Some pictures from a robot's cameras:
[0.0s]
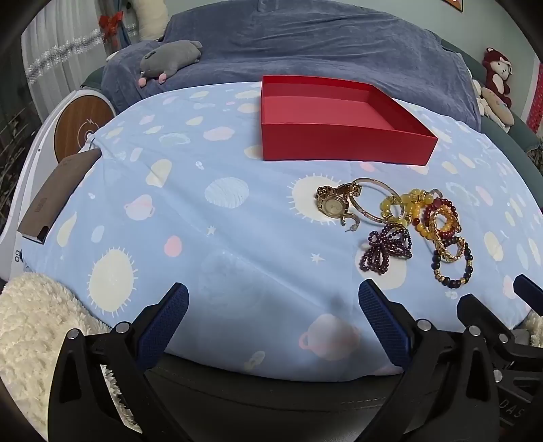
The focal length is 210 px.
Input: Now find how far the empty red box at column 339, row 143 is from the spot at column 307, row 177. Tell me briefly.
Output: approx 2.2 in
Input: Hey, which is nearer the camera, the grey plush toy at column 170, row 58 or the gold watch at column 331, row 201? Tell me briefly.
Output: The gold watch, by the look of it.
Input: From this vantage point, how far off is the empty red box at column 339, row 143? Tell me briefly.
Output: About 8.6 in from the camera.
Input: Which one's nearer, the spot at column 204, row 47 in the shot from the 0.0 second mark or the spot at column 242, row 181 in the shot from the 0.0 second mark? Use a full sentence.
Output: The closer one is the spot at column 242, row 181 in the shot from the 0.0 second mark.
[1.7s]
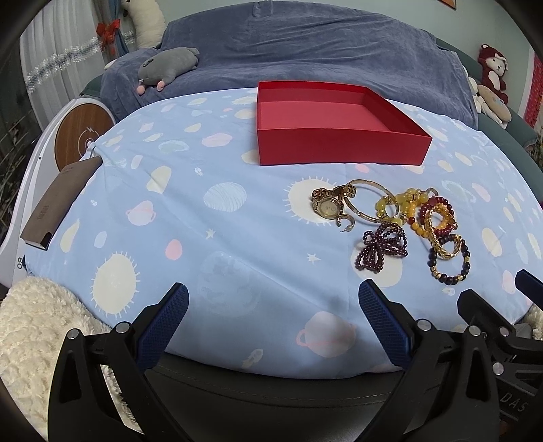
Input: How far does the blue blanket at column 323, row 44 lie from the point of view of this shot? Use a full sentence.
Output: The camera is 35.6 in from the blue blanket at column 323, row 44.
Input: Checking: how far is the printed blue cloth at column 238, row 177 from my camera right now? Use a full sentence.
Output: The printed blue cloth at column 238, row 177 sits about 9.3 in away.
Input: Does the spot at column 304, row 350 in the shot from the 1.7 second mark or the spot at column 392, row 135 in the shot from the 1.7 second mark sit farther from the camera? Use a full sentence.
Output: The spot at column 392, row 135 in the shot from the 1.7 second mark sits farther back.
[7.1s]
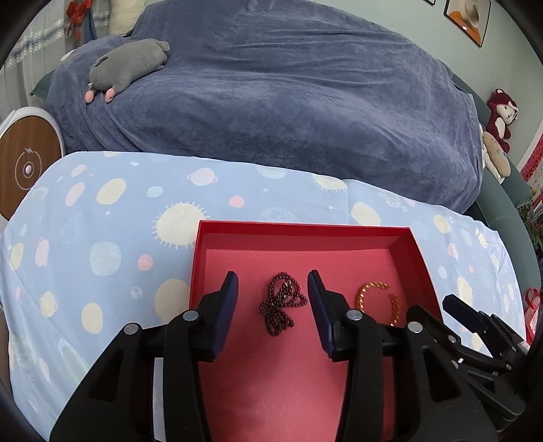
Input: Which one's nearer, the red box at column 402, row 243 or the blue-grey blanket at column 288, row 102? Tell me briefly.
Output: I'd say the red box.
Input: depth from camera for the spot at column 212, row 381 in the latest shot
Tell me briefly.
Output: I'd estimate 5.3 in.
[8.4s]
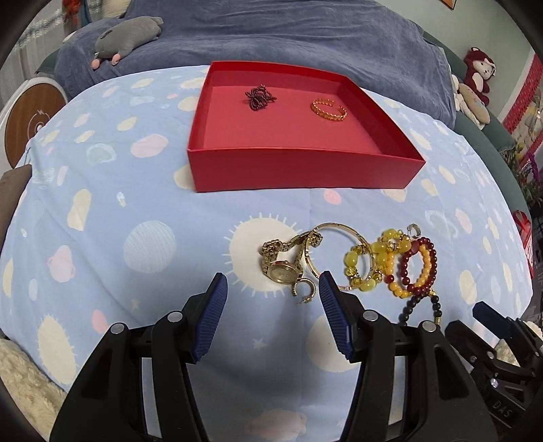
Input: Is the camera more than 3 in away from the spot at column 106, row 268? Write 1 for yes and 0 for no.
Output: 1
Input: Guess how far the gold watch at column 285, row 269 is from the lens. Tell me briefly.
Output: About 5.6 in.
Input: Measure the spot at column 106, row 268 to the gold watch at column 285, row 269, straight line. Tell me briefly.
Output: That's roughly 5.7 in.
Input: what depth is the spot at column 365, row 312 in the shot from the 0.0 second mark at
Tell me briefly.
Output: Close to 4.0 in.
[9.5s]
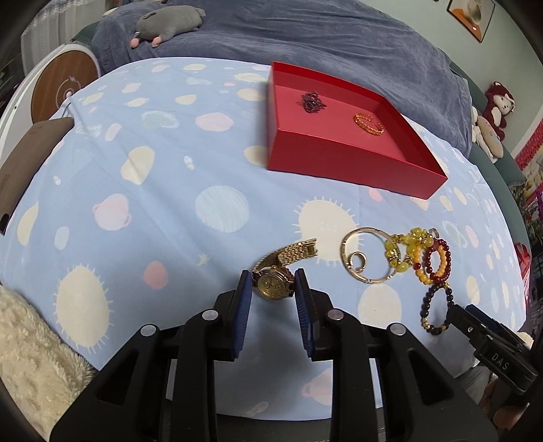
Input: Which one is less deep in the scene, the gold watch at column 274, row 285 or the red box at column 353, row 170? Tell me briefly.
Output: The gold watch is closer.
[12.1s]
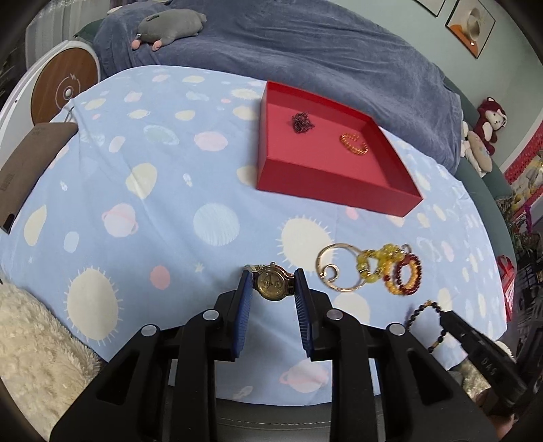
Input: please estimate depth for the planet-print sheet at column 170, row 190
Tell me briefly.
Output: Roughly 8.0 in.
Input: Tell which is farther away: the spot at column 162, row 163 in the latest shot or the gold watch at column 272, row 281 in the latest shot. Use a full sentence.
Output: My answer is the spot at column 162, row 163 in the latest shot.
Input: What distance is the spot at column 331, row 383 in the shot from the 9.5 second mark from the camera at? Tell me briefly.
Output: It's about 4.3 in away.
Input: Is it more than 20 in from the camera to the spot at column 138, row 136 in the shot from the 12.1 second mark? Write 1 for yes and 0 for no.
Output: 0
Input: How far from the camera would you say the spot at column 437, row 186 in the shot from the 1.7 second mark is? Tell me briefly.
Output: 8.7 in, roughly.
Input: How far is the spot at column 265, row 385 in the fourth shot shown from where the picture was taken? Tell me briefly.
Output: Close to 4.2 in.
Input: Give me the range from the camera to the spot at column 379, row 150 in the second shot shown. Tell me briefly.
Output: About 9.1 in.
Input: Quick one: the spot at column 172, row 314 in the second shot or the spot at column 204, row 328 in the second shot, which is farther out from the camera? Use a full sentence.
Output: The spot at column 204, row 328 in the second shot is more distant.
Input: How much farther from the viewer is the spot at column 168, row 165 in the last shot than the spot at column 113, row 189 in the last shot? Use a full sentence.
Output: The spot at column 168, row 165 in the last shot sits 1.6 in further back.
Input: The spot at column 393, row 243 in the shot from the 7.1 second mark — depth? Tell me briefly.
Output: Approximately 9.5 in.
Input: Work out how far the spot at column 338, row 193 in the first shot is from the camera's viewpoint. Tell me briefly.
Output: 7.7 in.
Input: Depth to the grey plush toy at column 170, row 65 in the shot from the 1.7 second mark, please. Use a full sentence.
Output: The camera is 31.9 in from the grey plush toy at column 170, row 65 in the shot from the 1.7 second mark.
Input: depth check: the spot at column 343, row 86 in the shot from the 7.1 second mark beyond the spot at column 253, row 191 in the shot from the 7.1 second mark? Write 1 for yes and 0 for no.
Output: 1
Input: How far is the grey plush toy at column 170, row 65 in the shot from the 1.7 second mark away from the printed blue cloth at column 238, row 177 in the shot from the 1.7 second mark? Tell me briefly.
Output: roughly 44.1 in
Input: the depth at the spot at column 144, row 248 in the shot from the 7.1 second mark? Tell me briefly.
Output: Maybe 7.9 in.
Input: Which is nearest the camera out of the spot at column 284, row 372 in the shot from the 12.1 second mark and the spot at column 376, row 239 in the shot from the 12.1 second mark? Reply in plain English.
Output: Looks like the spot at column 284, row 372 in the shot from the 12.1 second mark.
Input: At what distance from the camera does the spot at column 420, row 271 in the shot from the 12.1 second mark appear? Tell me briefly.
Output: I'd estimate 9.3 in.
